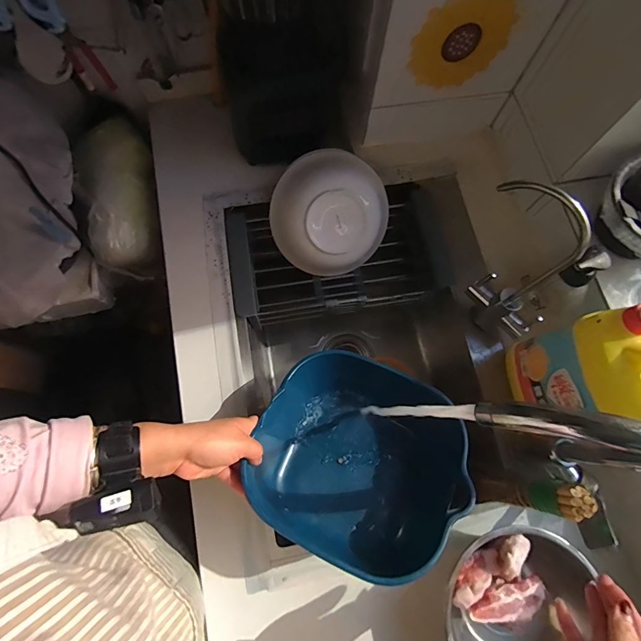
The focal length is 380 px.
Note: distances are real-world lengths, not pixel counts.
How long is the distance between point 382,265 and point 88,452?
55.8 centimetres

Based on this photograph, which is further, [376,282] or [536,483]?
[376,282]

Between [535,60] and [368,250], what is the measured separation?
0.37m

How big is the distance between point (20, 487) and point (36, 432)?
0.152ft

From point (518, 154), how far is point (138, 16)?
67.8cm

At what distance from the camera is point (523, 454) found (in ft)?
1.71

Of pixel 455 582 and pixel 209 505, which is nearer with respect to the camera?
pixel 455 582

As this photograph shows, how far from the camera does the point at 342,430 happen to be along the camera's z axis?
1.827 ft

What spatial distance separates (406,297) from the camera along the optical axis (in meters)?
0.70

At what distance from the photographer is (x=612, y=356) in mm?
412

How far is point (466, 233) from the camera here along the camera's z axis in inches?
26.25

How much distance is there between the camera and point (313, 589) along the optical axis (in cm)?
51.9

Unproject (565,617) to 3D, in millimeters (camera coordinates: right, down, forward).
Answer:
(242, 293, 371)

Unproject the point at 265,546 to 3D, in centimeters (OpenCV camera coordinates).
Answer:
(-7.6, 31.6, 53.1)

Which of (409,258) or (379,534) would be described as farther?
(409,258)

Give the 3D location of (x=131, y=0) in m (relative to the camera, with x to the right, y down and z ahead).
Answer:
(-0.274, -0.464, 0.550)

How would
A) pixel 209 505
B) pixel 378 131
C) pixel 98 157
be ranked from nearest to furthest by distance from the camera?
pixel 209 505, pixel 378 131, pixel 98 157

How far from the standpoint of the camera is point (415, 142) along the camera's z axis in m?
0.67

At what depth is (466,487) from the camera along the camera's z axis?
1.417ft

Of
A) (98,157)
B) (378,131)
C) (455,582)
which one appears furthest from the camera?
(98,157)

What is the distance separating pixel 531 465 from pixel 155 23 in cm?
82.4

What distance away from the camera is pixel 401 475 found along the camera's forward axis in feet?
1.65

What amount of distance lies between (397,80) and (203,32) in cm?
33.9
